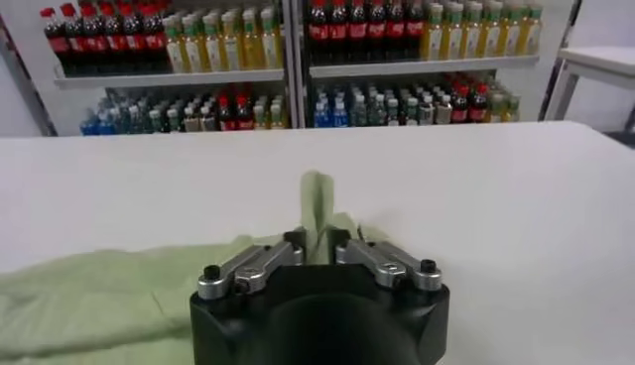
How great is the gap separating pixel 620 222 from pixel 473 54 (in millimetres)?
1128

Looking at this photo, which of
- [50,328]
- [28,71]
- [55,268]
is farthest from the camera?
[28,71]

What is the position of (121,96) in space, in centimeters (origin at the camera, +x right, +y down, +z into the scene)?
(-94.7, -42.5, 154.8)

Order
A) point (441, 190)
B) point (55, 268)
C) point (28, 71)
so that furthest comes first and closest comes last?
point (28, 71) → point (441, 190) → point (55, 268)

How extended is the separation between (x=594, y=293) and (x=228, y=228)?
30.5 centimetres

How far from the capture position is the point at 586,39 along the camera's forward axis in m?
1.82

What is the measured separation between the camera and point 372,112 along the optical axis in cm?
133.8

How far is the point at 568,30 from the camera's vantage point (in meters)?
1.13

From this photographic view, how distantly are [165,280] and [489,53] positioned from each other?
1386 mm

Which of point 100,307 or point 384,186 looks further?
point 384,186

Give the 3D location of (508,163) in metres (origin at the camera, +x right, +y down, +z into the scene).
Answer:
(0.238, -0.030, 0.417)

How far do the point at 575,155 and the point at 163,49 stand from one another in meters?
1.33

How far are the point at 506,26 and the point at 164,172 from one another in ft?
4.32

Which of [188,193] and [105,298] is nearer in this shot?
[105,298]

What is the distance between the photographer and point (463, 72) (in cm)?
147.9

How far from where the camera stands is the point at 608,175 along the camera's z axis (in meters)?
0.39

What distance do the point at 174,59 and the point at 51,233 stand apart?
1.11 meters

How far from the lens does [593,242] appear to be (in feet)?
0.94

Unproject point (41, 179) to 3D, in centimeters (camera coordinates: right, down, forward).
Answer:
(-35.7, -1.0, 41.6)

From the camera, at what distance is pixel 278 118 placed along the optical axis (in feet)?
4.45

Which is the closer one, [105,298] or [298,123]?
[105,298]

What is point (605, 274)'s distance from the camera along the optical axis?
0.844 ft

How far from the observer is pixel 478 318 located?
0.23 meters
